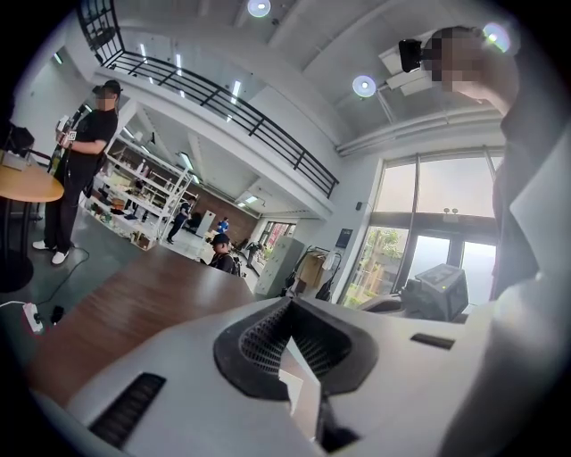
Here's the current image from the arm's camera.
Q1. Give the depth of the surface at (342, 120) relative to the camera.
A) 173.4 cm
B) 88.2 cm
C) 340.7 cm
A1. C) 340.7 cm

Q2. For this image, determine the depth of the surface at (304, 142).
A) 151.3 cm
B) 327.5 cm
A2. B) 327.5 cm

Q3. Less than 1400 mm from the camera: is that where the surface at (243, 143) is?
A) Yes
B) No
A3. B) No

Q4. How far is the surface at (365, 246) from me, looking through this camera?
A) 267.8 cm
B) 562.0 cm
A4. A) 267.8 cm

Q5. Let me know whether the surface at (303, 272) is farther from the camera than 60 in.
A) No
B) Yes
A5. B) Yes

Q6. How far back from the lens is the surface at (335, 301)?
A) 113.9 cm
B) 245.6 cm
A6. B) 245.6 cm

